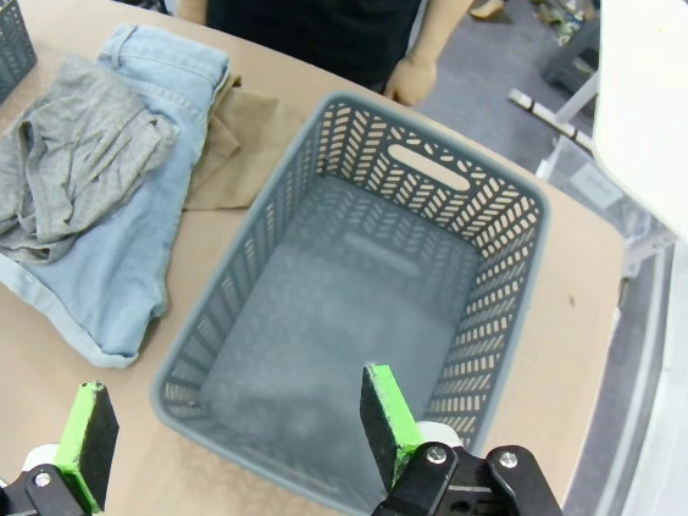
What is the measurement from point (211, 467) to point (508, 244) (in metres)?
0.342

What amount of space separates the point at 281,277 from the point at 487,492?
350 mm

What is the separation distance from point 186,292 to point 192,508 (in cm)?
20.5

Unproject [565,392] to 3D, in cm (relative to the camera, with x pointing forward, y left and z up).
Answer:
(39.2, -22.3, -13.2)

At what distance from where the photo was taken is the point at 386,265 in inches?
17.04

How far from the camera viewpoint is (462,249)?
0.444 metres

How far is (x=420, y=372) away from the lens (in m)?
0.394

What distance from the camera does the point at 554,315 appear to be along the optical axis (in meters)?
0.426

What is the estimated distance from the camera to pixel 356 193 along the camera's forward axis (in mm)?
458

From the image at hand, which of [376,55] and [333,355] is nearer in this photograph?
[333,355]

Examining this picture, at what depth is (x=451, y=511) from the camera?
0.290 ft

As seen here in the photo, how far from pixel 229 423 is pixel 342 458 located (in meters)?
0.104

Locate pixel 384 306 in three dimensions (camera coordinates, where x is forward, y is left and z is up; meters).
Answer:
(0.418, -0.039, -0.046)

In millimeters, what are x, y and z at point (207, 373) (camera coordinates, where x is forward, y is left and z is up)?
(370, 120, -102)

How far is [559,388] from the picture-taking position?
1.294ft

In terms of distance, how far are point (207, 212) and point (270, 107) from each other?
13.3cm

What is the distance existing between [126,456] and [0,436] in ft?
0.462

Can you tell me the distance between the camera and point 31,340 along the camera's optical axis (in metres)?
0.360

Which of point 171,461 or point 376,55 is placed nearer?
point 171,461

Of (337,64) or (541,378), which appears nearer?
(541,378)

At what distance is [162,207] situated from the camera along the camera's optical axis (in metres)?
0.397
